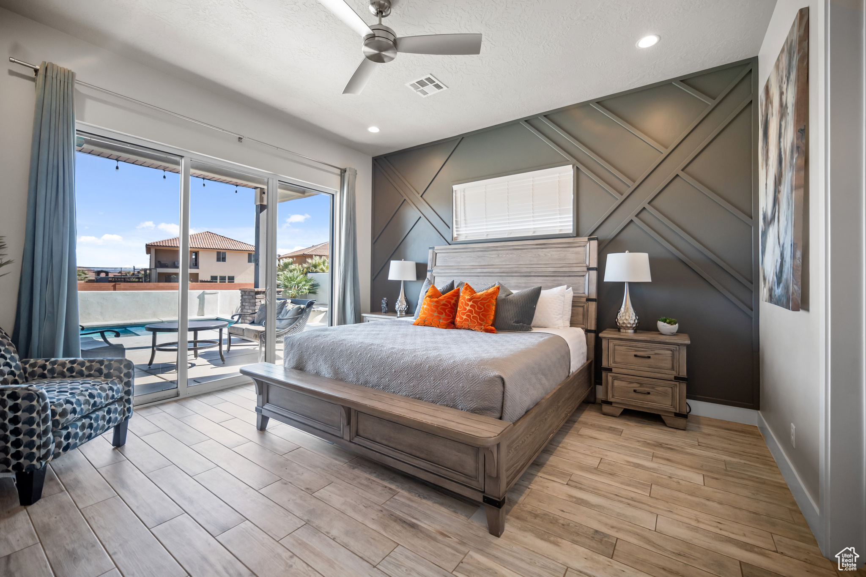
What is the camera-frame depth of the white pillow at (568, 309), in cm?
351.6
